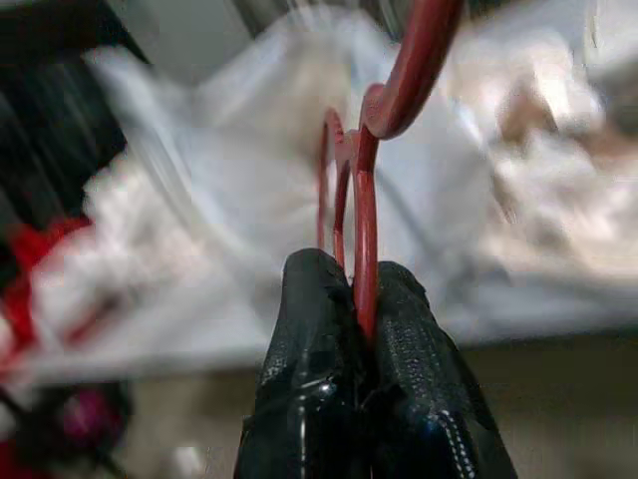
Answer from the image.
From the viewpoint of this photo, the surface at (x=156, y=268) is 0.591 m away.
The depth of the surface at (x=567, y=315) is 0.218 m.
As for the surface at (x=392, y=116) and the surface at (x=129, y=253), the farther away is the surface at (x=129, y=253).
